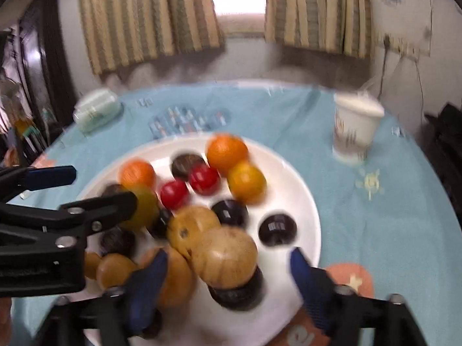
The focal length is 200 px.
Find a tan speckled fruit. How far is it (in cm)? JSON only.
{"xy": [224, 261], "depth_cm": 11.0}
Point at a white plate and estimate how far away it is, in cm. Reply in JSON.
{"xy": [202, 336], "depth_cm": 12.0}
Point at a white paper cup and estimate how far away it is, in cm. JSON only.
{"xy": [359, 114], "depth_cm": 18.3}
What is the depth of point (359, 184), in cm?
20.5
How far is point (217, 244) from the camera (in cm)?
11.6
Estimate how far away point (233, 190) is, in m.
0.190
